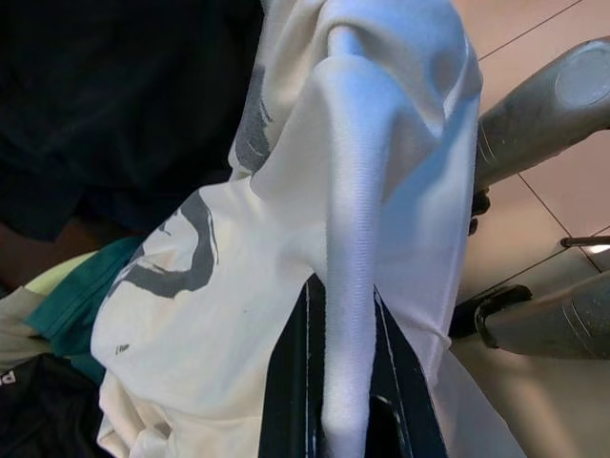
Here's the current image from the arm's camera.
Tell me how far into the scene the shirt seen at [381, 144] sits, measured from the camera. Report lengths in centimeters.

Roughly 7.3 centimeters.

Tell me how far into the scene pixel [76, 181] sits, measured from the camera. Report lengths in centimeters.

Roughly 34.4 centimeters.

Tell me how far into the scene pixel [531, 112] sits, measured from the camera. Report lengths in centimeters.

Roughly 40.2 centimeters.

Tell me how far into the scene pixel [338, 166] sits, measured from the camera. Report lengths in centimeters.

Roughly 7.0 centimeters.

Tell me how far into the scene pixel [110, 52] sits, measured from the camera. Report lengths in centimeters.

Roughly 28.9 centimeters.

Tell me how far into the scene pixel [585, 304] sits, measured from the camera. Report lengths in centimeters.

Roughly 41.8 centimeters.

